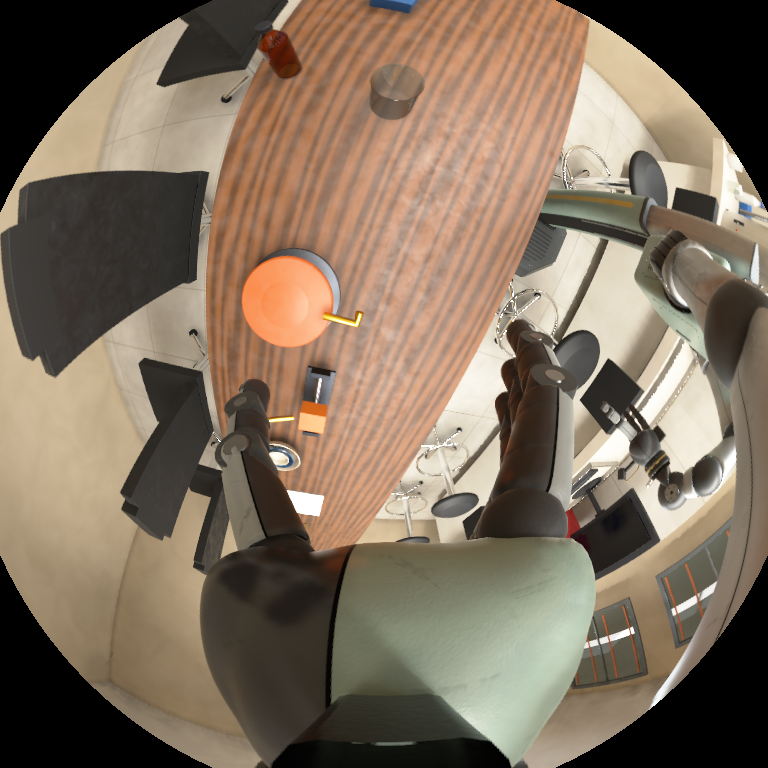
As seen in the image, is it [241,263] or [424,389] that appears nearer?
[241,263]

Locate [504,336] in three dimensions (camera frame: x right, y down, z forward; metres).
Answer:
(0.824, -0.325, 1.579)

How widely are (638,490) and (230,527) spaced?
13.394ft

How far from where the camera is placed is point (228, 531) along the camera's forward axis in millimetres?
2251

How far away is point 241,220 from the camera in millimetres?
475

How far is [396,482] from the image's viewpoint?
3.892 ft

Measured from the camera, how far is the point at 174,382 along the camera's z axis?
3.197ft

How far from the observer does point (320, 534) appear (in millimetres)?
1601

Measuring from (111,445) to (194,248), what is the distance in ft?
7.871

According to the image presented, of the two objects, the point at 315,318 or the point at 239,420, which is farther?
the point at 315,318

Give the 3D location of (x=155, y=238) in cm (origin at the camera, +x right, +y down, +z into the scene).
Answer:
(-66.3, -42.2, 43.2)

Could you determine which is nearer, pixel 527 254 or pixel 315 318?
pixel 315 318

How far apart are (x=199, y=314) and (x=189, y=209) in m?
0.950

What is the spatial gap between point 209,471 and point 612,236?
2.570 meters

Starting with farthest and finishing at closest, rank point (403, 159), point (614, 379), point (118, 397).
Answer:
point (118, 397)
point (614, 379)
point (403, 159)

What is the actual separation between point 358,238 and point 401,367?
0.403 metres

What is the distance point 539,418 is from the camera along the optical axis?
5.5cm

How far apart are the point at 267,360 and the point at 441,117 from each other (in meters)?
0.844

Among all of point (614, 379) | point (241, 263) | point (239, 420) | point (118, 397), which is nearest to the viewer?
point (239, 420)

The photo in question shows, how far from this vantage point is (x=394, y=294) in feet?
2.109

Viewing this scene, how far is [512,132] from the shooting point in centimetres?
36.1

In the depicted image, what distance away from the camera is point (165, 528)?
2.177 ft

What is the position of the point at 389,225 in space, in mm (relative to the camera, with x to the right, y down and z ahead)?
(13, -384, 532)
